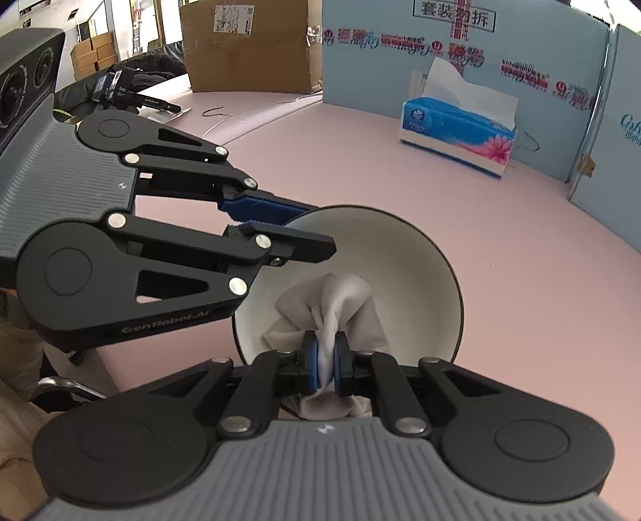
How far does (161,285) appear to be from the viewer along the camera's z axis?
9.4 cm

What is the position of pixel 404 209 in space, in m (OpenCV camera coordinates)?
(0.080, -0.055, 0.282)

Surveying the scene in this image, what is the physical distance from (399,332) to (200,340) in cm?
13.1

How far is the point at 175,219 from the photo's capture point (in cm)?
28.0

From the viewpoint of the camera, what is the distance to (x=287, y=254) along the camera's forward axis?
0.140 m

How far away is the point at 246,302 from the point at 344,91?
1.627ft

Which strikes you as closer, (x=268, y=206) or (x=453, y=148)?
(x=268, y=206)

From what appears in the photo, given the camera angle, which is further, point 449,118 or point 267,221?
point 449,118

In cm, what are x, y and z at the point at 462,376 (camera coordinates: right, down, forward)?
(4.1, 3.2, 7.6)

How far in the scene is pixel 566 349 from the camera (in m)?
0.167

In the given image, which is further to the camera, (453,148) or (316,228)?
(453,148)

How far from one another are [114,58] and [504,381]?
5.849 meters

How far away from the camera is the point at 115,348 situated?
0.178 metres

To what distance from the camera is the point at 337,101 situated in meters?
0.515

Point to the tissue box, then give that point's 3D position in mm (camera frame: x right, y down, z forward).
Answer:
[456, 134], at (173, -170, 330)

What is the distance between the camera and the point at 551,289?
208 millimetres

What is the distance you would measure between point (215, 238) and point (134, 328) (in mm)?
47

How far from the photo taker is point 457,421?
53 millimetres
